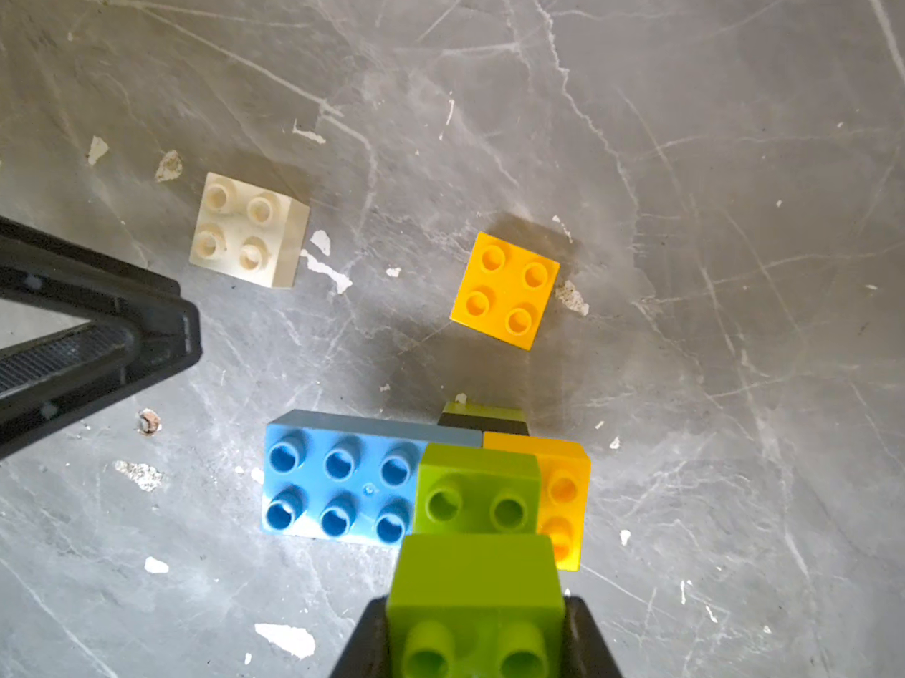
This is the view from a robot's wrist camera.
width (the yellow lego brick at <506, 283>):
1.2 inches
